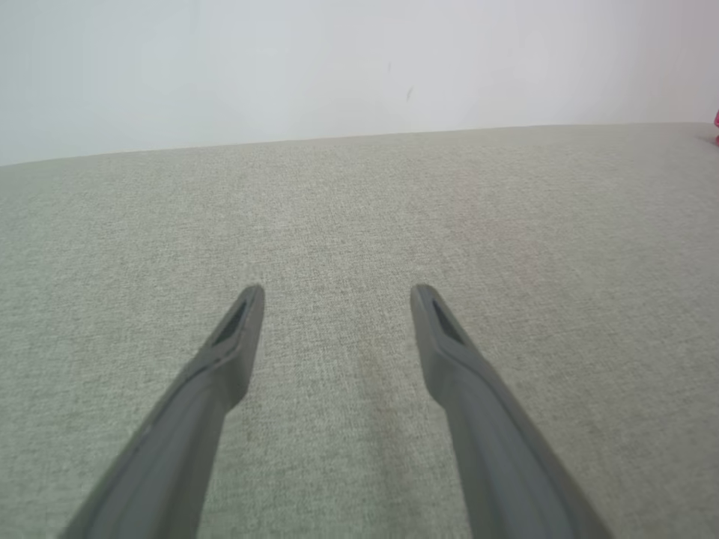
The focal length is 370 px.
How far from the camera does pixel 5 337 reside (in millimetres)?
153

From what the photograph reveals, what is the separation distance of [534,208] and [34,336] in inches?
12.07

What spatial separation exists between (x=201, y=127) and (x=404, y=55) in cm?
31.1

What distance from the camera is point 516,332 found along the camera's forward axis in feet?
0.582

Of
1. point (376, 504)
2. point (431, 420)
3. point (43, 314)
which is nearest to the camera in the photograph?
point (376, 504)

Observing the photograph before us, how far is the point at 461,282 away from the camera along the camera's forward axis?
0.653 feet

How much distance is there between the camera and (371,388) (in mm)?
149

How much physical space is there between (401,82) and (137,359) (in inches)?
21.08

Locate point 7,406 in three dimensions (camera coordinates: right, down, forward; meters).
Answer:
(-0.144, 0.056, 0.130)

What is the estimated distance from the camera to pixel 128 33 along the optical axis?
433 millimetres

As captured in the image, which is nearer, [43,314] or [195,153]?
[43,314]

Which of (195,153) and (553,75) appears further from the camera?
(553,75)

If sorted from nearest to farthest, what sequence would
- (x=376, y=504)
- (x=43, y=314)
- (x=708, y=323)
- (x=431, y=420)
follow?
(x=376, y=504)
(x=431, y=420)
(x=43, y=314)
(x=708, y=323)

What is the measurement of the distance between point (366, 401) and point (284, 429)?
0.034 m

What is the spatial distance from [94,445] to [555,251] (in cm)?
25.4

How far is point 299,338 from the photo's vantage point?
0.164 meters

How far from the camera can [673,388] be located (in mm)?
162

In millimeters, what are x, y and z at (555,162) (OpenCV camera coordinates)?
(176, -96, 336)

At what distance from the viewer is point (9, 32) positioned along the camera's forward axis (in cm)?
39.5

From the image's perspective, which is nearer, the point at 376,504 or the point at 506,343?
the point at 376,504

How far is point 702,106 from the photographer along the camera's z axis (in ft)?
2.264

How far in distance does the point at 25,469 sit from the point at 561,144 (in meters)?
0.472

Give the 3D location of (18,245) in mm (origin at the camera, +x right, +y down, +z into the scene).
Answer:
(-213, -15, 205)
